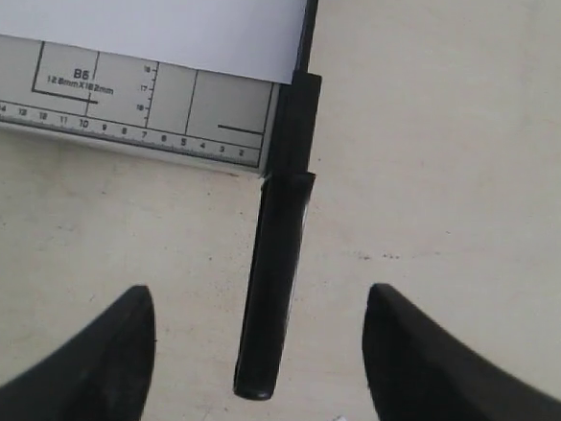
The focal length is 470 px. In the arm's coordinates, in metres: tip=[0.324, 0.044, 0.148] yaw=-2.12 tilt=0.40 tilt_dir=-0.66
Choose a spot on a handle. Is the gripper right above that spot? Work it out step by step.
Handle: pixel (273, 269)
Where the gripper would land: (243, 257)
Error right in the picture ≈ 0.010 m
Error up in the picture ≈ 0.004 m
Picture right, in the arm's axes = (cos(yaw), sin(yaw)) = (cos(-2.12), sin(-2.12)) = (-0.522, -0.853)
Picture up, in the arm's axes = (-sin(yaw), cos(yaw)) = (0.853, -0.522)
Move = error right · picture right + error up · picture up = 0.010 · (-0.522, -0.853) + 0.004 · (0.853, -0.522) = (-0.002, -0.011) m
Target = tip + move = (0.324, 0.044) + (-0.002, -0.011) = (0.322, 0.033) m
Distance to move = √((-0.002)² + (-0.011)²) = 0.011 m
Lined up (within 0.02 m)? 0.011 < 0.02, so yes
